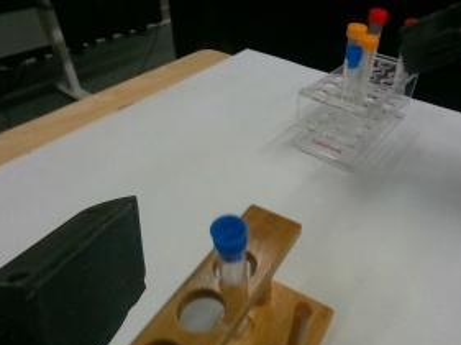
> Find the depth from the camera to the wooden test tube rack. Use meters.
0.245 m.
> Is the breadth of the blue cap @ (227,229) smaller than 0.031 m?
Yes.
